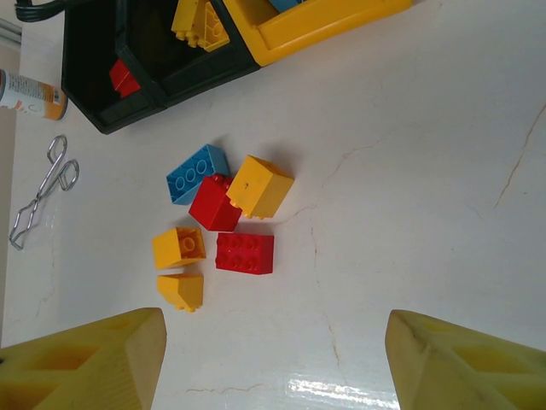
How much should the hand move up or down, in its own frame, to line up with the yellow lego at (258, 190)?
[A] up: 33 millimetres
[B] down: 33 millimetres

B

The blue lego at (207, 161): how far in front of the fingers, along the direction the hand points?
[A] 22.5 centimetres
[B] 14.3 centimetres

A

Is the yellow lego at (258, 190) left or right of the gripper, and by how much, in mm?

Left: 13 millimetres.

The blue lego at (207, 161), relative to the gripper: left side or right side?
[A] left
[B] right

A

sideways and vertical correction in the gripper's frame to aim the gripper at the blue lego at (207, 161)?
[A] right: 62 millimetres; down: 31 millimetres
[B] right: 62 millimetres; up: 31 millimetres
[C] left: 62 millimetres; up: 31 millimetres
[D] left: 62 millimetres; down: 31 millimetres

D

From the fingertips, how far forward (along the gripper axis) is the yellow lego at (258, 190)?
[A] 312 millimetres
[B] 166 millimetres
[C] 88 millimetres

B

